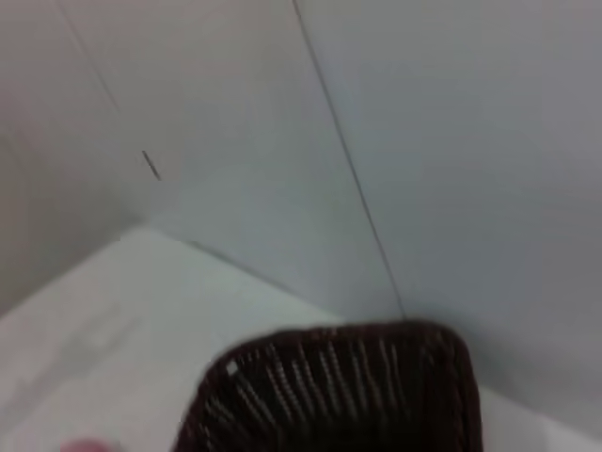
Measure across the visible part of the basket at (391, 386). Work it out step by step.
Physical span: about 20.4 cm
Edge pixels: (199, 386), (476, 386)
Span in the image = 476 - 199 = 277 px
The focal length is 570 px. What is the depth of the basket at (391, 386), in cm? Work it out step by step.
Depth = focal length * physical span / span in the image = 570 * 20.4 / 277 = 42.0 cm
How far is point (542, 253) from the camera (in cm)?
33.4
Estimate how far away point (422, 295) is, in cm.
45.3
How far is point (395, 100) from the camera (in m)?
0.34
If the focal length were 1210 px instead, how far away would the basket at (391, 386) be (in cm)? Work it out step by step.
Depth = focal length * physical span / span in the image = 1210 * 20.4 / 277 = 89.1 cm
